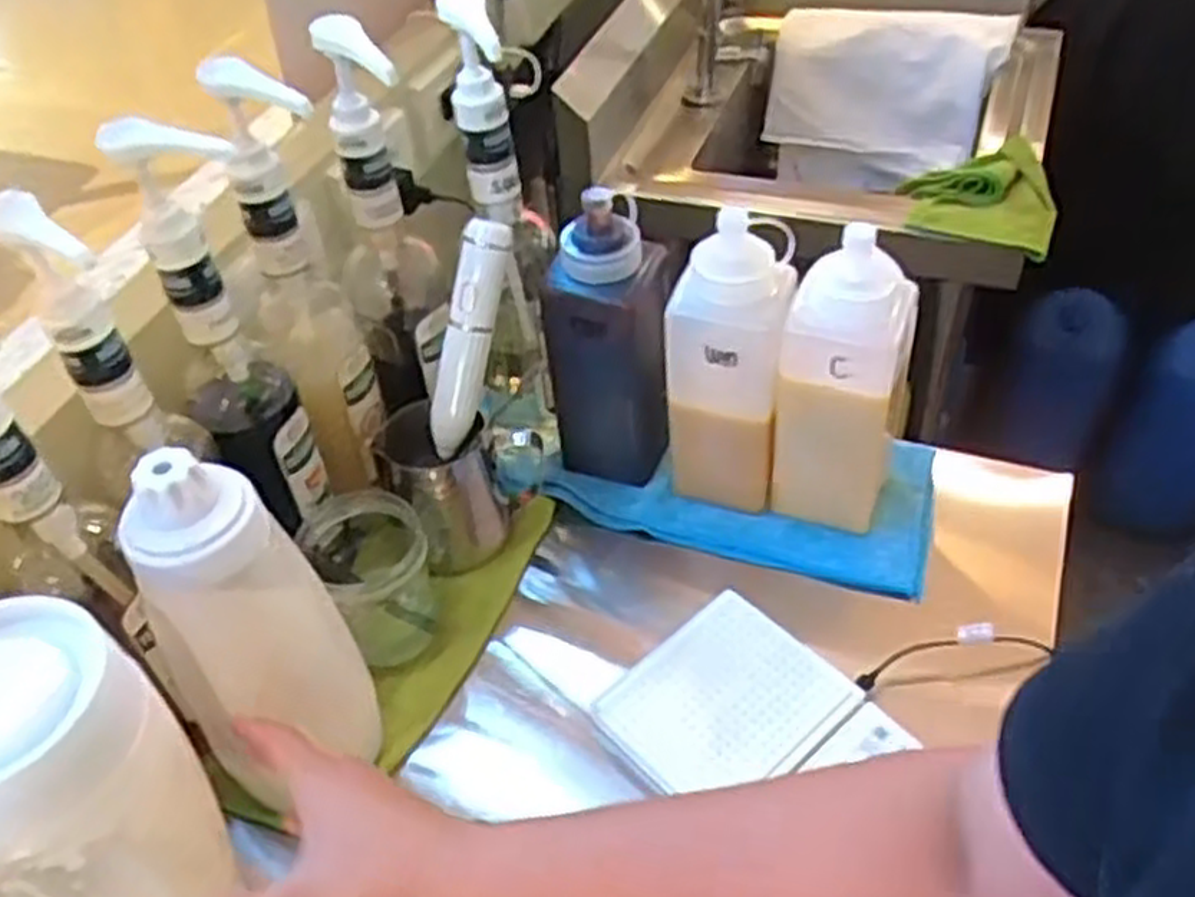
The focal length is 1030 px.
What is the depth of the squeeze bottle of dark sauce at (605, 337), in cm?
78.0
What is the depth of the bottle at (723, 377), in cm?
75.2
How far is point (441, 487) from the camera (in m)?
0.748
